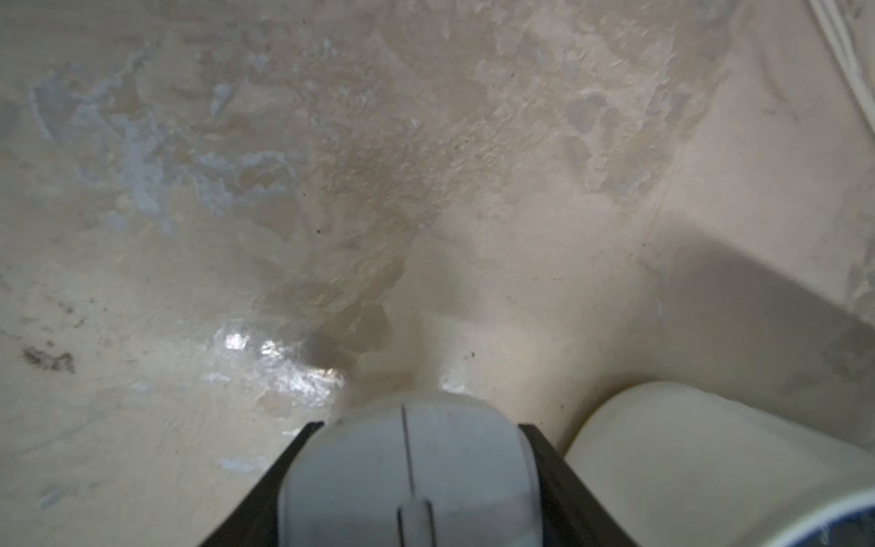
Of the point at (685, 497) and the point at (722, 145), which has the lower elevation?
the point at (722, 145)
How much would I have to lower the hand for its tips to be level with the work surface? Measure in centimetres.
around 2.9 cm
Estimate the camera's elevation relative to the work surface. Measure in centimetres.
around 10.5 cm
